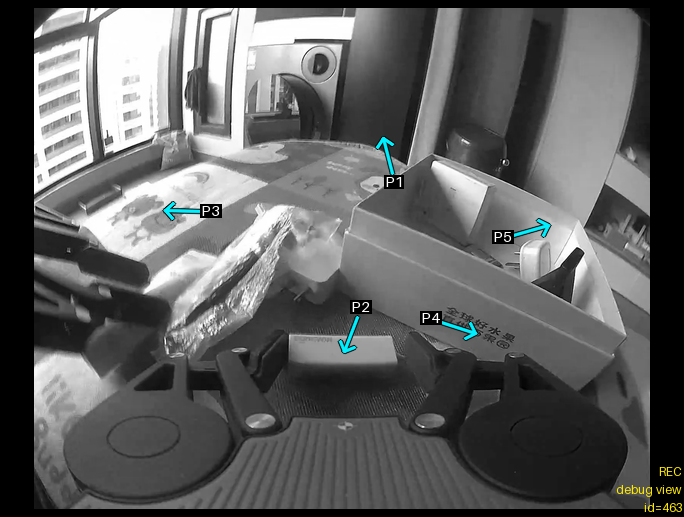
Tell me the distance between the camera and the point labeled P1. 1.161 meters
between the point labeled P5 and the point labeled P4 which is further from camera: the point labeled P5
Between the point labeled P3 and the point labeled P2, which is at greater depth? the point labeled P3
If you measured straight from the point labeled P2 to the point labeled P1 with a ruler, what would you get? 1.206 meters
